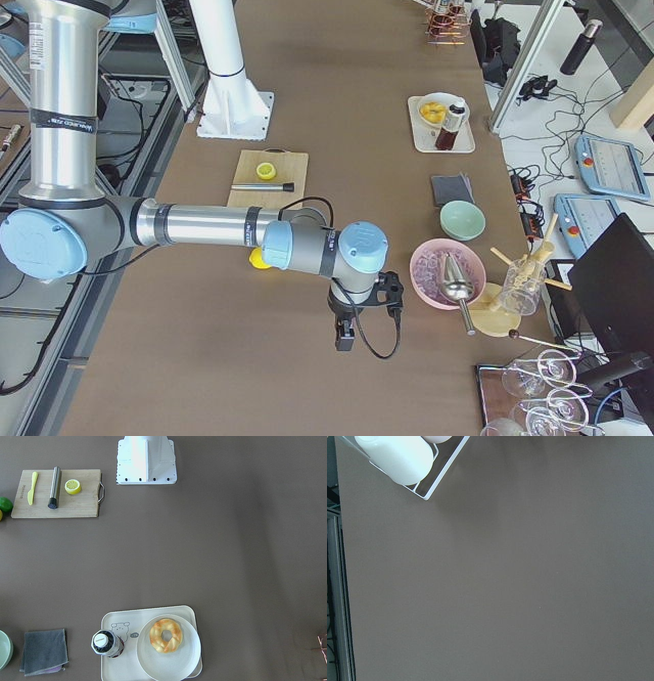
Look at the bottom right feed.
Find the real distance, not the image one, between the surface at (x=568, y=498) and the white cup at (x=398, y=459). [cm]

27.0

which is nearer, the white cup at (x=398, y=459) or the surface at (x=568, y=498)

white cup at (x=398, y=459)

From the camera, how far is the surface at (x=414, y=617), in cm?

41.9

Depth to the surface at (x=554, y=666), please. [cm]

38.7

